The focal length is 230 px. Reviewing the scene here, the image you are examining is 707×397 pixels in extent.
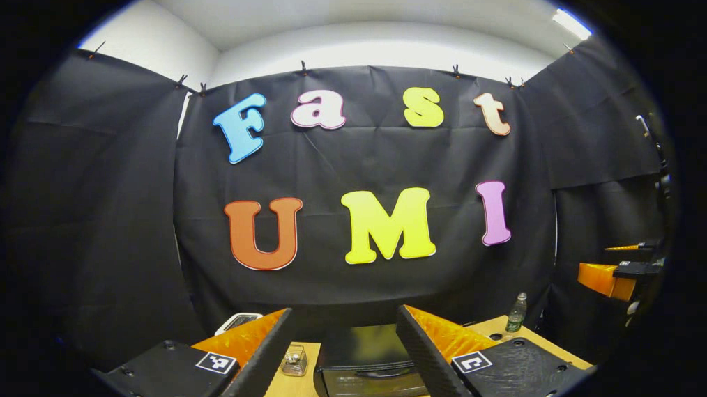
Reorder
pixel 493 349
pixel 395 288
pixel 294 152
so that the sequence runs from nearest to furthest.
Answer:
pixel 493 349
pixel 395 288
pixel 294 152

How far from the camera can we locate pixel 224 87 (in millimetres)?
807

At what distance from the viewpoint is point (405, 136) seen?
0.82 metres

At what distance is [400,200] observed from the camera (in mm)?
776

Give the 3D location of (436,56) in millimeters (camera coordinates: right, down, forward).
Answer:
(469, -925, 943)

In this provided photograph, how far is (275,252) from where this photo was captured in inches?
27.54

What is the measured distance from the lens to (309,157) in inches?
31.23

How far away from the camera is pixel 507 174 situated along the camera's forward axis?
0.78 m

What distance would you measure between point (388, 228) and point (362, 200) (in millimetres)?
141

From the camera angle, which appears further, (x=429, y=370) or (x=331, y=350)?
(x=331, y=350)

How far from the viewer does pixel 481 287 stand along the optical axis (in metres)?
0.70

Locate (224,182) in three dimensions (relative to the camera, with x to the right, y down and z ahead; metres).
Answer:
(-0.490, -0.077, 0.745)

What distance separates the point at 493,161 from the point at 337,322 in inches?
37.40

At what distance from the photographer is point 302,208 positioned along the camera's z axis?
75.0 cm

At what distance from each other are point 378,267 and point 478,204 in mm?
463

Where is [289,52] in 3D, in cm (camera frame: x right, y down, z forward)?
(-33.9, -92.0, 93.0)

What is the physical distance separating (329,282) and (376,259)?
18.0 centimetres

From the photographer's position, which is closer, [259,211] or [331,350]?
[331,350]

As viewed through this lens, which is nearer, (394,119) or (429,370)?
(429,370)

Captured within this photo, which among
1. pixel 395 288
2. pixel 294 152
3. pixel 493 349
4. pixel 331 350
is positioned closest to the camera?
pixel 493 349

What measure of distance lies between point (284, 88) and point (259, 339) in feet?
3.36

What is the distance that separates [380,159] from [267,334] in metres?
0.77

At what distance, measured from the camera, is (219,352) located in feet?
0.21
